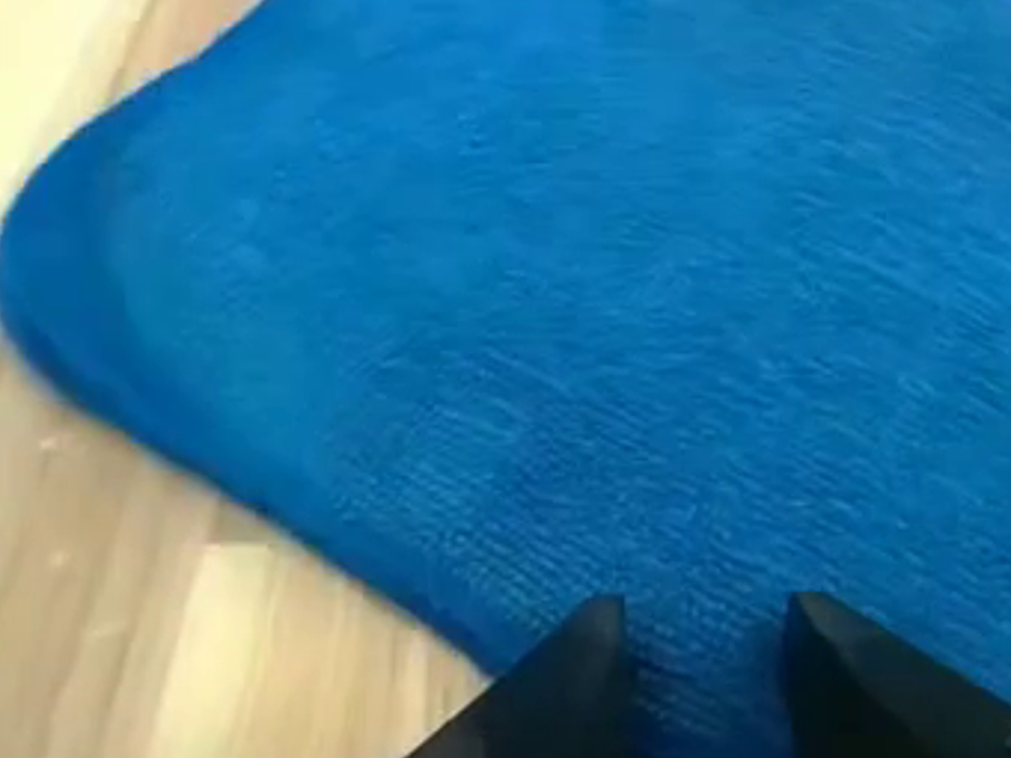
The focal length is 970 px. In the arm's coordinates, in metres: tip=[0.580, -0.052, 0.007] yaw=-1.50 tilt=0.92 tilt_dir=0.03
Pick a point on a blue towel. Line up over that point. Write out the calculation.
Blue towel: pixel (842, 313)
Where the gripper would land: (698, 639)
Offset right in the image ≈ 0.021 m
Offset up in the image ≈ 0.046 m
Image right, in the arm's axes = (cos(yaw), sin(yaw)) = (cos(-1.50), sin(-1.50)) = (0.071, -0.997)
Image up, in the arm's axes = (-sin(yaw), cos(yaw)) = (0.997, 0.071)
Move = offset right · image right + offset up · image up = 0.021 · (0.071, -0.997) + 0.046 · (0.997, 0.071) = (0.047, -0.018) m
Goal = tip + move = (0.580, -0.052) + (0.047, -0.018) = (0.627, -0.070) m
Distance to move = √(0.047² + (-0.018)²) = 0.050 m
Lined up before moving (within 0.02 m)? 0.050 ≥ 0.02, so no
